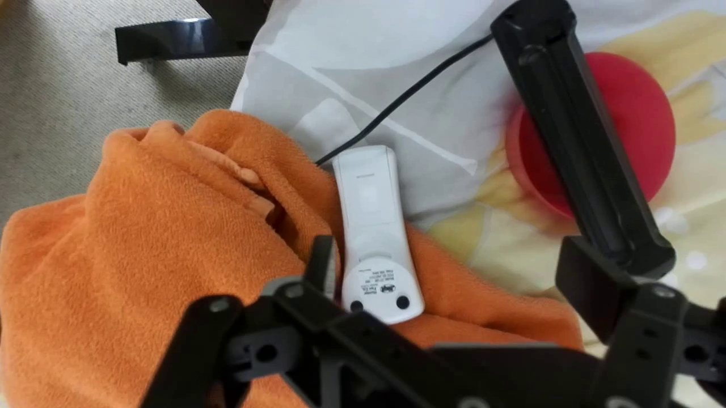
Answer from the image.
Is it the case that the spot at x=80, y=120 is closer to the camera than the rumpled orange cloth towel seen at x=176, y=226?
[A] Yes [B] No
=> [B] No
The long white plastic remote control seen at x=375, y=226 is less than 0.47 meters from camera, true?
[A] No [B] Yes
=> [B] Yes
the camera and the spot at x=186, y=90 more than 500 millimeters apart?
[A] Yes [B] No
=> [A] Yes
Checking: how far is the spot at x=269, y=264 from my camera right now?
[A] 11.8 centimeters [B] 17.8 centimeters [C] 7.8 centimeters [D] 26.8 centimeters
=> [D] 26.8 centimeters
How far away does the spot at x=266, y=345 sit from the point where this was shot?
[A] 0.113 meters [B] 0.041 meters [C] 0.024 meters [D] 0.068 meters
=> [A] 0.113 meters
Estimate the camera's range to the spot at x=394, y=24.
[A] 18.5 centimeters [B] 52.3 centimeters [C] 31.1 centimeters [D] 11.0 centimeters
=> [C] 31.1 centimeters
